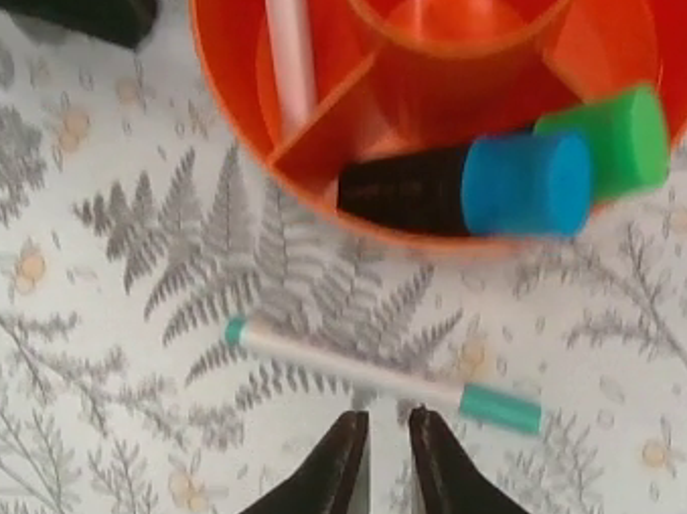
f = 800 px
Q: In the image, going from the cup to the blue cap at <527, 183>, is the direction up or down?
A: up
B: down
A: B: down
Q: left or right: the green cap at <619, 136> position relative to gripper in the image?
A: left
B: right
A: B: right
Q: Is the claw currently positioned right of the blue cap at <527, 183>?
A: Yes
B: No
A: B: No
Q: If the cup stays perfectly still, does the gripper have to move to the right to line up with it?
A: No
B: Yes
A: B: Yes
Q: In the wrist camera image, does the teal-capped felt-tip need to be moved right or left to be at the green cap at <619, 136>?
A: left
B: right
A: B: right
